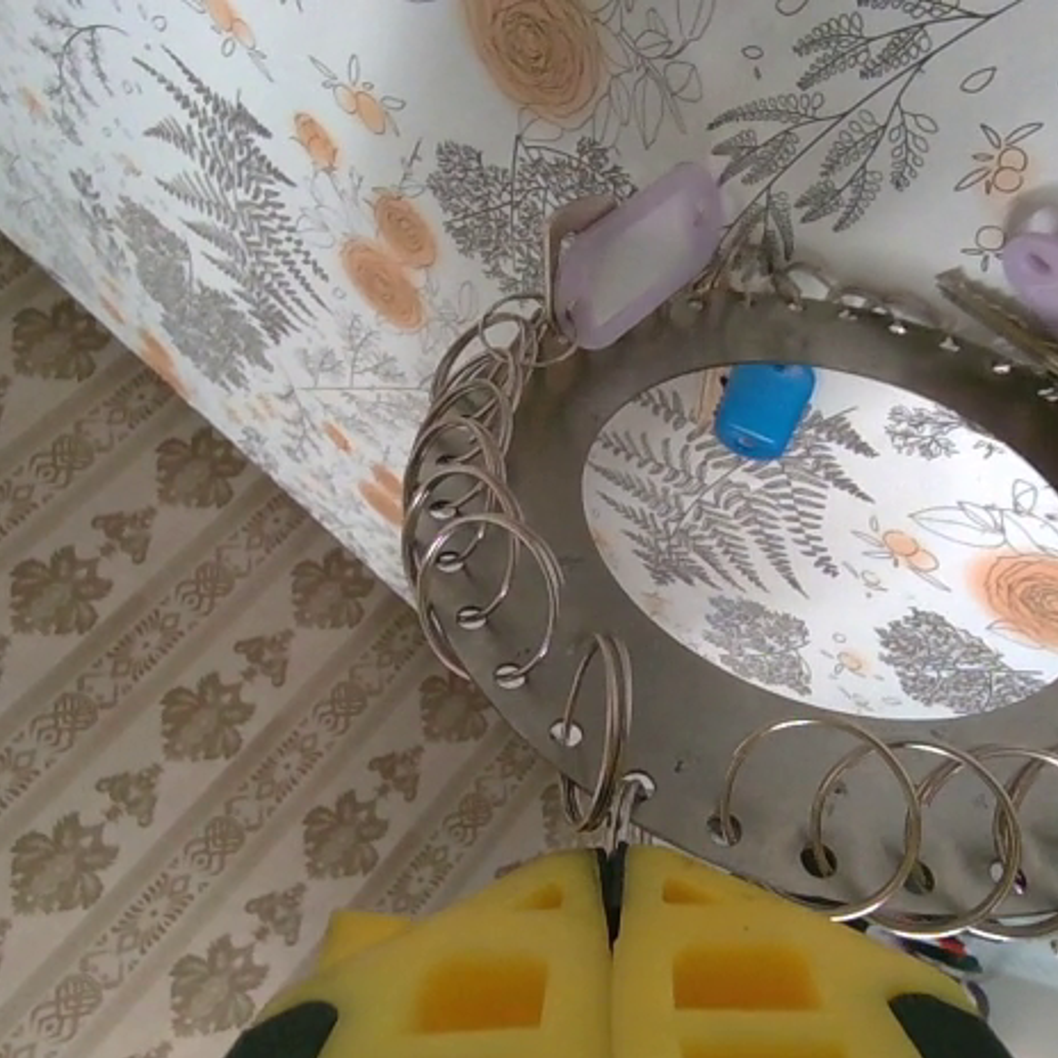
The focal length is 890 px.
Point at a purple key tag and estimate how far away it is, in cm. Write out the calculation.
Location: (646, 249)
Edges: (606, 212), (669, 296)
Size in pixels = sqrt((669 - 606)^2 + (296 - 212)^2) = 105 px
Physical size: about 2.1 cm
Depth = focal length * physical size / size in pixels = 890 * 2.1 / 105 = 17.8 cm
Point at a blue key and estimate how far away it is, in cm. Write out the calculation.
Location: (767, 397)
Edges: (726, 394), (799, 418)
Size in pixels = sqrt((799 - 726)^2 + (418 - 394)^2) = 77 px
Physical size: about 2.0 cm
Depth = focal length * physical size / size in pixels = 890 * 2.0 / 77 = 23.1 cm
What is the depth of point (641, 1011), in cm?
6.1
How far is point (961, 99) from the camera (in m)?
0.156
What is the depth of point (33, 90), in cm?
39.9
